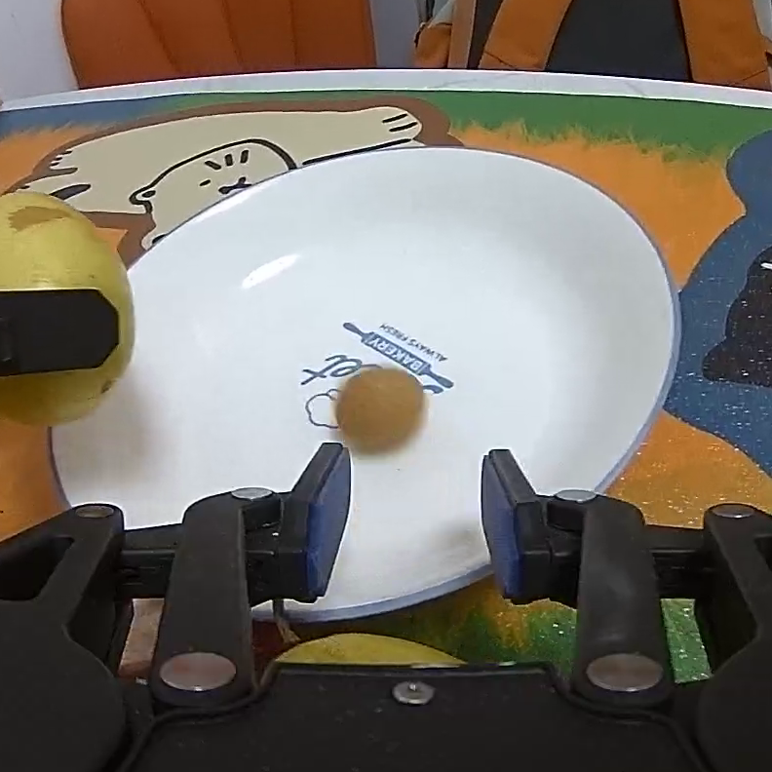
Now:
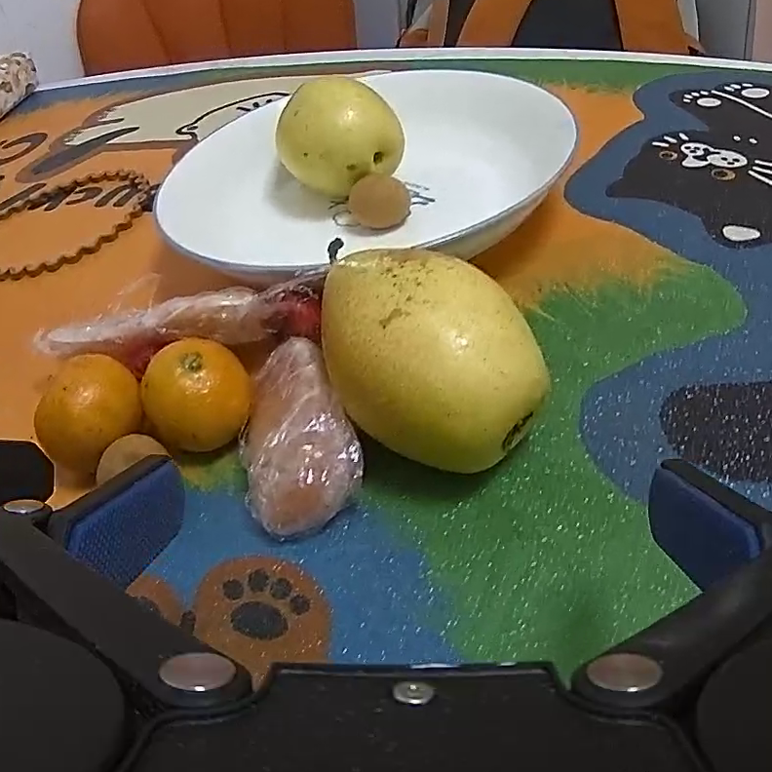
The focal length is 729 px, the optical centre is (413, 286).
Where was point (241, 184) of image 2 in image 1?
[184, 334]
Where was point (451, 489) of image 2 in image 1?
out of view
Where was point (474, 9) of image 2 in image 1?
[506, 1]
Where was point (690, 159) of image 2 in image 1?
out of view
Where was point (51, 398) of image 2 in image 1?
out of view
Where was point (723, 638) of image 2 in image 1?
on the gripper
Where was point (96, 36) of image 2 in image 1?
[83, 28]
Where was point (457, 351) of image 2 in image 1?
out of view
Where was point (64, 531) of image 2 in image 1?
on the gripper
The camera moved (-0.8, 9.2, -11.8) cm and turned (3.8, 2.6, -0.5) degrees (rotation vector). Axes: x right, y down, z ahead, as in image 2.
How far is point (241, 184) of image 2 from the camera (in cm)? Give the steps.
In image 1: (184, 334)
Lens distortion: too large to triangulate
Depth by eye ≈ 38.7 cm
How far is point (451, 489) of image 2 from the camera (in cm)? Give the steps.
In image 1: out of view, so can't triangulate
Depth by eye ≈ 22.3 cm
